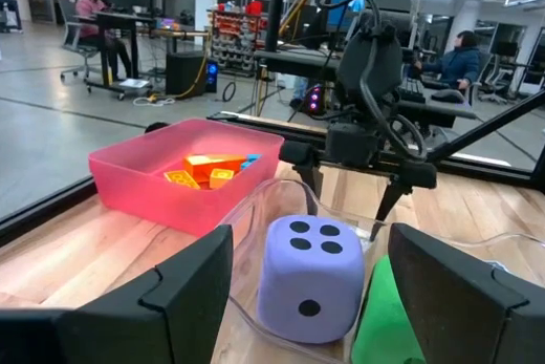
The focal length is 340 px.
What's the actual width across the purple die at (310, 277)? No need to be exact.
81 millimetres.

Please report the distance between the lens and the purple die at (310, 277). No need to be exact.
261 millimetres.

